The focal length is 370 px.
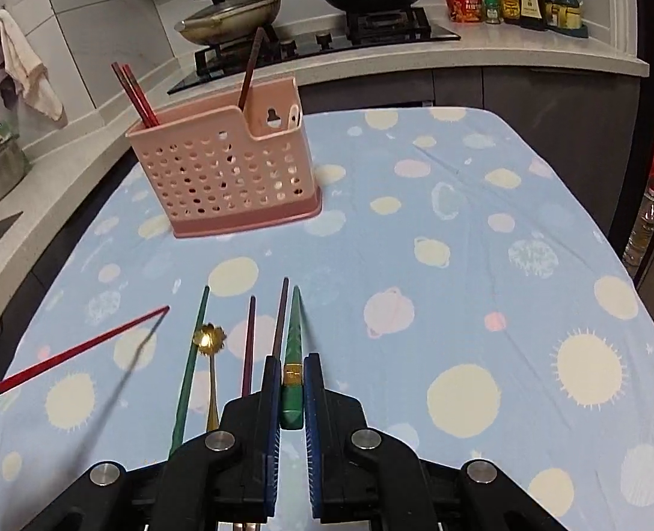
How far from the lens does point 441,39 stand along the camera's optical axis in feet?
2.425

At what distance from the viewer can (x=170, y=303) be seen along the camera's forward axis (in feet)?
1.144

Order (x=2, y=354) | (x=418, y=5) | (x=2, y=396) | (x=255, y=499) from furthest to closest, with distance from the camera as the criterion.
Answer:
(x=418, y=5), (x=2, y=354), (x=2, y=396), (x=255, y=499)

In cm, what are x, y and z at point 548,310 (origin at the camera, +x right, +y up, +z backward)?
(18.4, -3.5, -26.7)

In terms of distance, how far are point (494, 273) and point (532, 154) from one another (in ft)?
0.816

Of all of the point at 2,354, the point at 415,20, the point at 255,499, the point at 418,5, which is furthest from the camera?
the point at 418,5

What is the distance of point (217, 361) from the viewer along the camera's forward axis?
0.948 ft

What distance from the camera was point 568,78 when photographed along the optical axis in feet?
2.232

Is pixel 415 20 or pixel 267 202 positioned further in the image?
pixel 415 20

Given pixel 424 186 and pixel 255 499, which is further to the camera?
pixel 424 186

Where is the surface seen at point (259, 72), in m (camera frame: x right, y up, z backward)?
(-0.148, 0.449, -0.771)

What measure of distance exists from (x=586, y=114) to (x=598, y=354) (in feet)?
2.725

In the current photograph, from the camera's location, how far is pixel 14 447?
0.235m

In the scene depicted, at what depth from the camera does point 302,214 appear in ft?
1.351

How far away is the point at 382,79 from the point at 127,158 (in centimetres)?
58.2

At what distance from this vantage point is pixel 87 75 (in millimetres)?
721

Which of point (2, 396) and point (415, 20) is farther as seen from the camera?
point (415, 20)

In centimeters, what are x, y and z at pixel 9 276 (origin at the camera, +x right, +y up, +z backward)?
(-44.8, -1.2, -38.8)

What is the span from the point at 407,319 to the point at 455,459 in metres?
0.119

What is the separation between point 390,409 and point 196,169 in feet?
0.976

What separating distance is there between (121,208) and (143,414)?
0.388 meters

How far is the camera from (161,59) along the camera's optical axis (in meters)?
1.092

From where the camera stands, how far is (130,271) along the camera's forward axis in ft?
1.305
